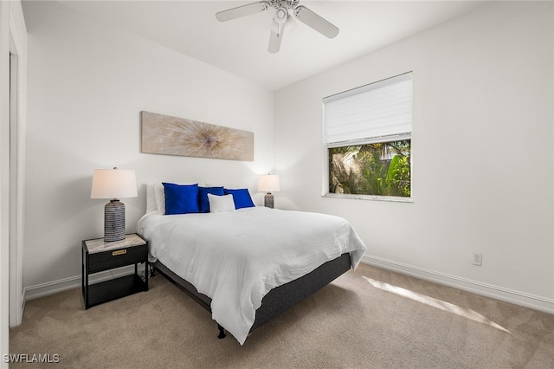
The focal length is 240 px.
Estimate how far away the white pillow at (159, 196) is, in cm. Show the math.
Edges: (158, 183), (161, 214)
Real size ≈ 38.3 cm
Apparent size = √((161 - 158)² + (214 - 183)²) = 31 px
Depth = focal length × real size / apparent size = 240 × 38.3 / 31 = 296.5 cm
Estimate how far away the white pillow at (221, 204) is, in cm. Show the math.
Edges: (209, 203), (234, 203)
Real size ≈ 32.4 cm
Apparent size = 234 - 209 = 25 px
Depth = focal length × real size / apparent size = 240 × 32.4 / 25 = 311.0 cm
